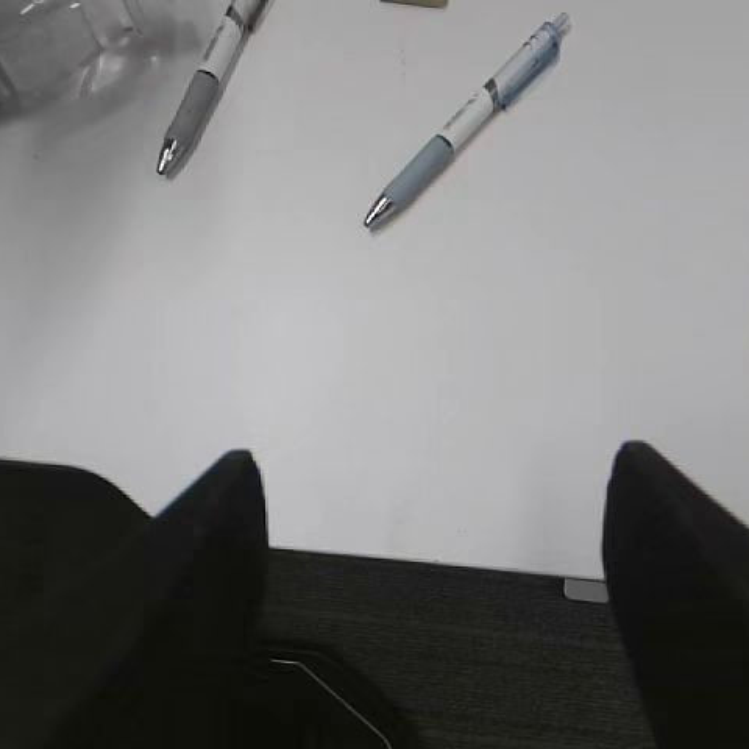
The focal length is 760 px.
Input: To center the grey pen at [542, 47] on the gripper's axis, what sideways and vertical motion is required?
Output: 5.5 cm to the right, then 5.1 cm up
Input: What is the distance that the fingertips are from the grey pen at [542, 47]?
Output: 29.8 cm
